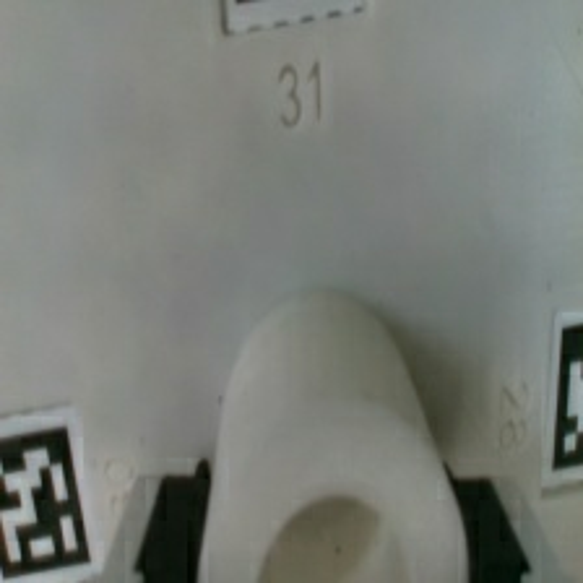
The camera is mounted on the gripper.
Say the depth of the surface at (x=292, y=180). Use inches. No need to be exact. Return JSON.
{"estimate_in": 3}
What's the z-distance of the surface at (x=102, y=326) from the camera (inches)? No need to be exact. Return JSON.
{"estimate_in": 3}
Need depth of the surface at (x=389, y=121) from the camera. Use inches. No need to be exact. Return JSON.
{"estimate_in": 3}
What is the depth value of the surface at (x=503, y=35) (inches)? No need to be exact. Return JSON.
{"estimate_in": 3}
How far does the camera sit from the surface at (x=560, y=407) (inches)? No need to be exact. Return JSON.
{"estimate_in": 4}
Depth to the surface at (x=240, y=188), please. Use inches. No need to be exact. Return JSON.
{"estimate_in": 3}
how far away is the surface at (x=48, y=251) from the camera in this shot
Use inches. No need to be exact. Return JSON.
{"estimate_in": 3}
